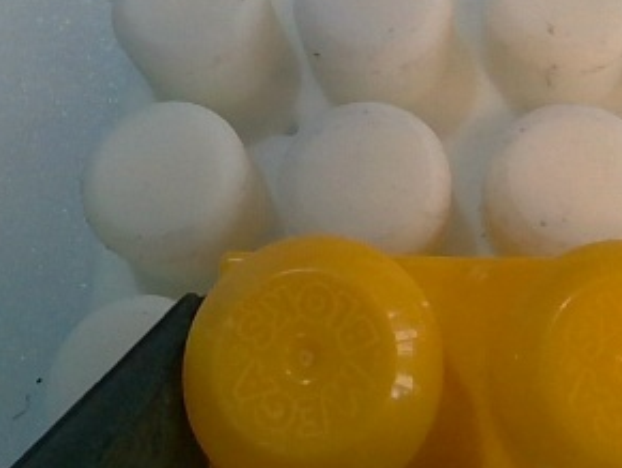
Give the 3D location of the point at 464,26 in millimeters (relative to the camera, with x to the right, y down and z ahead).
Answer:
(26, -35, 140)

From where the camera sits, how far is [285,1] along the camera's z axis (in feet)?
0.486

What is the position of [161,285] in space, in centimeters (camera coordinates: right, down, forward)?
(-2.3, 0.8, 13.4)

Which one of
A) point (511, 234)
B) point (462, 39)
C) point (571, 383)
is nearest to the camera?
point (571, 383)

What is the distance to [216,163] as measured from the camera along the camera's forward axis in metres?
0.125

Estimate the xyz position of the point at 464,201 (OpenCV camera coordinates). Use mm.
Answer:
(25, -5, 135)

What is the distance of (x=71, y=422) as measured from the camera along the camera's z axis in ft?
0.269

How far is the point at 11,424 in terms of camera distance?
0.150 m

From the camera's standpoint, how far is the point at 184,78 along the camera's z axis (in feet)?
0.438

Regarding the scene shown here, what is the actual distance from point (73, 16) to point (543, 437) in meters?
0.127

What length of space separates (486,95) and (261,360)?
0.072 m

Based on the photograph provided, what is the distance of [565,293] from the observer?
80 mm

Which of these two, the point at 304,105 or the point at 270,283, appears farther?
the point at 304,105

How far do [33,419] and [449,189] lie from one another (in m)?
0.080

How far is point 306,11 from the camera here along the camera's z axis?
13.0 centimetres

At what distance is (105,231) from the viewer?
12.6cm

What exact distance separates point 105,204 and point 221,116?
26 mm

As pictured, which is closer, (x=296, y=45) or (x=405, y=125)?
(x=405, y=125)

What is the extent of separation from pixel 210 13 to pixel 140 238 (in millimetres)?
37

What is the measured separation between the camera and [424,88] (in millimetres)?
134

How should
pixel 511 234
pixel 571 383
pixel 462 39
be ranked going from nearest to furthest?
pixel 571 383, pixel 511 234, pixel 462 39

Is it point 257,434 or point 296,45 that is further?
point 296,45

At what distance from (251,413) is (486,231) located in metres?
0.060
